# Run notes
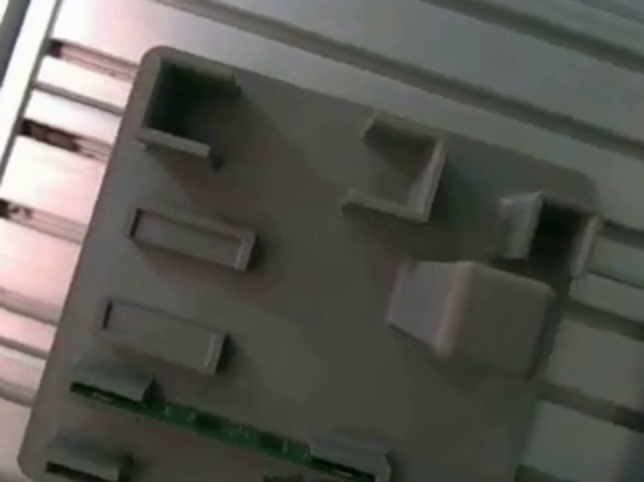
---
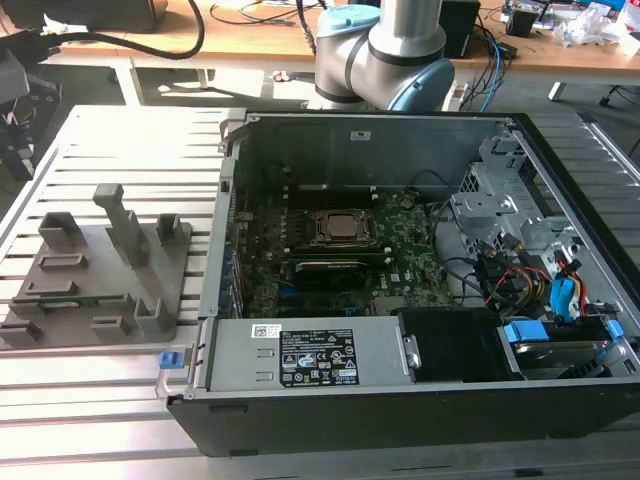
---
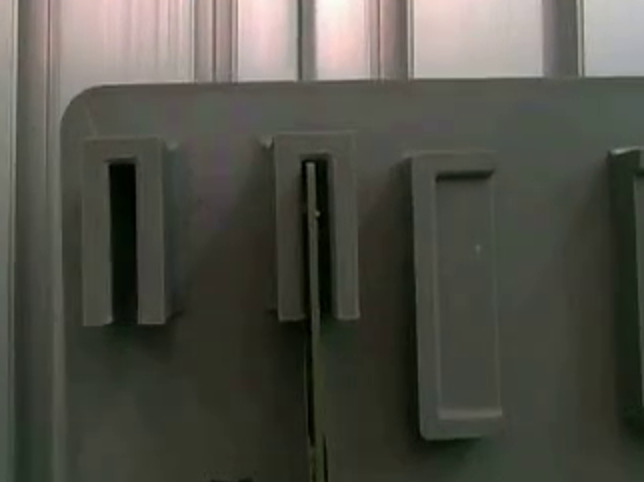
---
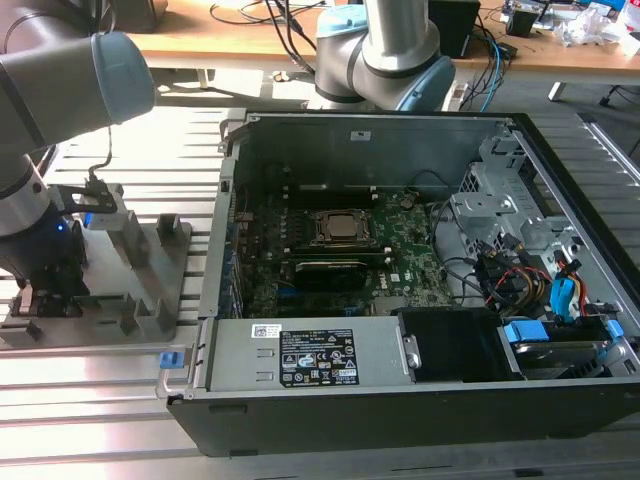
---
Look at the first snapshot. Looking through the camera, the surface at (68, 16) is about 36.1 centimeters away.
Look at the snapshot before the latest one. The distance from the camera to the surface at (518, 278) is 17.4 centimeters.
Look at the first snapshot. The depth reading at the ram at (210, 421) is 35.3 centimeters.
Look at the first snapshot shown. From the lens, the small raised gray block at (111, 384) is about 33.5 centimeters away.
